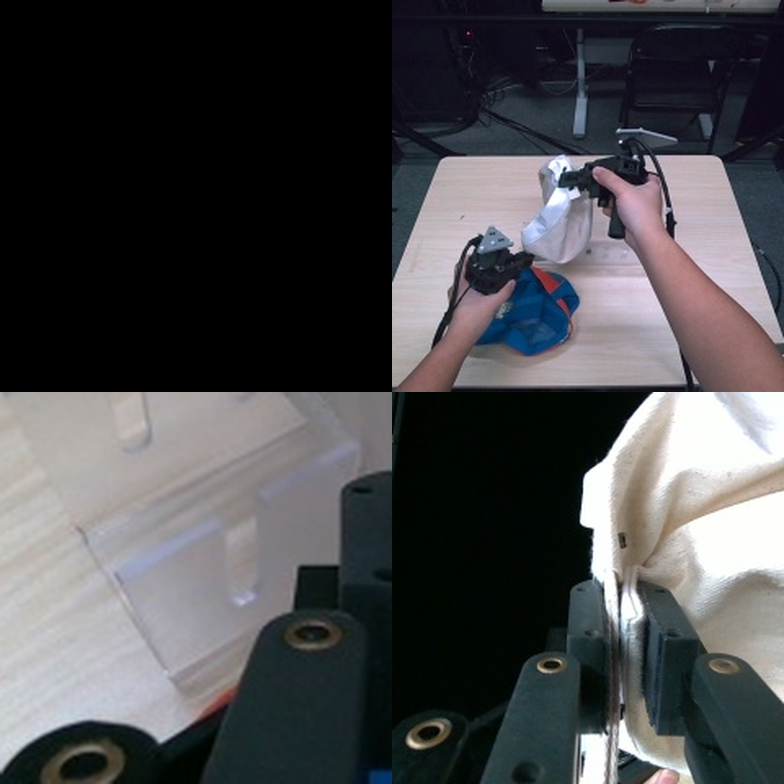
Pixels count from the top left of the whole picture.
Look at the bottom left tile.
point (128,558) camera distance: 23.5 cm.
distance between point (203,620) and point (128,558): 5.8 cm.
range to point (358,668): 6.9 cm.
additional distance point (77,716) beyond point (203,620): 2.9 cm.
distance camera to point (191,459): 23.7 cm.
